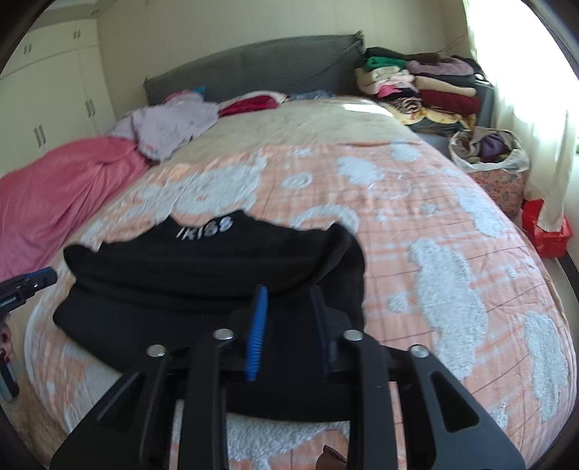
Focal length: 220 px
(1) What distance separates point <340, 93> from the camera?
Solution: 157.8cm.
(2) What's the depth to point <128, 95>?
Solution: 169.0cm.
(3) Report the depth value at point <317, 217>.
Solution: 32.8cm.
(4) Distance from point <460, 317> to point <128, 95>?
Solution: 309.8cm.
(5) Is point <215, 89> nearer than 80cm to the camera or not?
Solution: No.
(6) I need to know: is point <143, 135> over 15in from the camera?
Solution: Yes.
